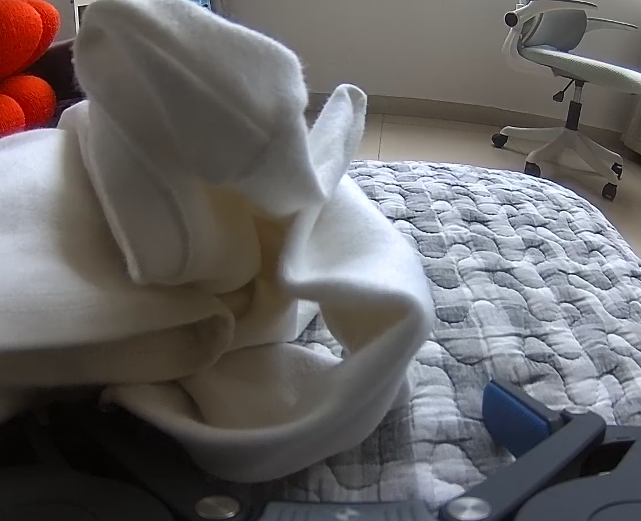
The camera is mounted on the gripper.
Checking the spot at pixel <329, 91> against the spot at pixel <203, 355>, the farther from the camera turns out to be the spot at pixel <329, 91>.
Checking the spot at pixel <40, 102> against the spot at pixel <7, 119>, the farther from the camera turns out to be the spot at pixel <40, 102>.
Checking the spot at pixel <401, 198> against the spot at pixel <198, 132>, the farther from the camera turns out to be the spot at pixel <401, 198>.
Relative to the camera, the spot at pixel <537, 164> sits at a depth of 148cm.
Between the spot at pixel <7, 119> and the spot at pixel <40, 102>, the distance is 8cm.
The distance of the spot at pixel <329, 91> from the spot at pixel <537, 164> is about 105cm.
